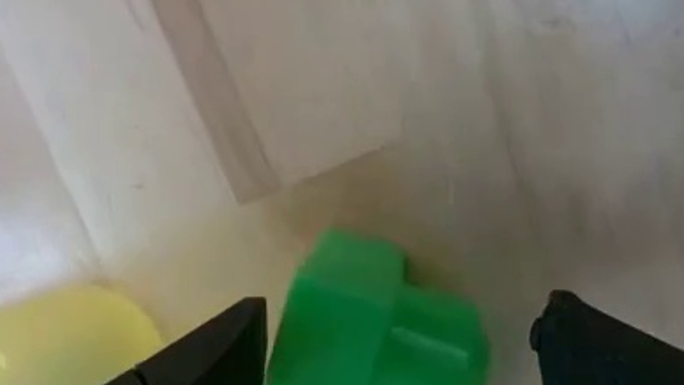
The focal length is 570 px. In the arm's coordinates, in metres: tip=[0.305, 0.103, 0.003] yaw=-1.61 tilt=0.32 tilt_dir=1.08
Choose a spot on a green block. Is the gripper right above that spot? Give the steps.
Green block: pixel (376, 371)
Going straight down, the gripper lands at: (401, 317)
Error right in the picture ≈ -0.002 m
Error up in the picture ≈ -0.005 m
Picture right, in the arm's axes = (cos(yaw), sin(yaw)) = (cos(-1.61), sin(-1.61)) = (-0.039, -0.999)
Picture up, in the arm's axes = (-sin(yaw), cos(yaw)) = (0.999, -0.039)
Move = error right * picture right + error up * picture up = -0.002 * (-0.039, -0.999) + (-0.005) * (0.999, -0.039) = (-0.005, 0.002) m
Goal = tip + move = (0.305, 0.103) + (-0.005, 0.002) = (0.300, 0.105) m
Distance to move = sqrt((-0.005)^2 + 0.002^2) = 0.005 m
Lined up (within 0.02 m)? 0.005 < 0.02, so yes
